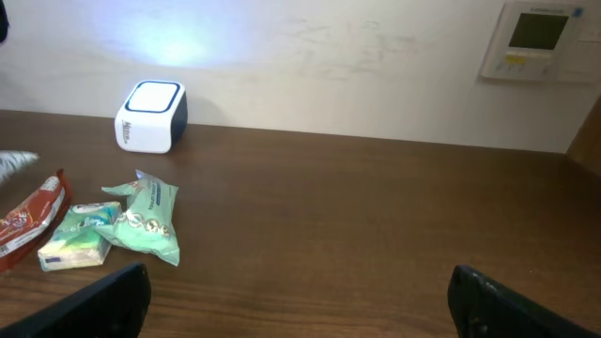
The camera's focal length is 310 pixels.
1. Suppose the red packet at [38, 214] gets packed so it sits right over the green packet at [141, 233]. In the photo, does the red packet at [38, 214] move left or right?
right
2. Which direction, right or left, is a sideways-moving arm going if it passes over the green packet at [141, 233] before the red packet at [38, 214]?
left
